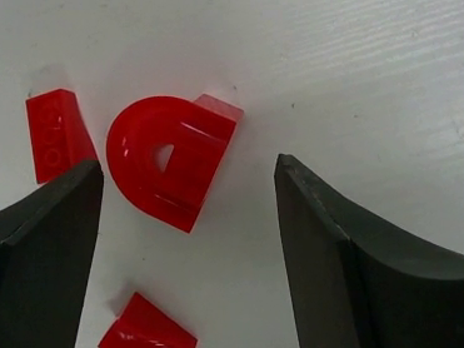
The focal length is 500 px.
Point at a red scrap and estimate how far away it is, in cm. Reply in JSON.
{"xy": [149, 337], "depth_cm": 18.8}
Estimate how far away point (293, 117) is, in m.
0.17
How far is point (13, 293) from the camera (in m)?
0.08
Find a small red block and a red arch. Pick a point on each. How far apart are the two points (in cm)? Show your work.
Small red block: pixel (55, 133), depth ~ 17.8 cm
Red arch: pixel (168, 157), depth ~ 18.0 cm
Offset across the image ~ 4.1 cm
Depth offset = 18.0 - 17.8 = 0.2 cm
Distance = sqrt(offset across the image**2 + depth offset**2) = sqrt(4.1**2 + 0.2**2) = 4.1 cm
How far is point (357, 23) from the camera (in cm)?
16.4
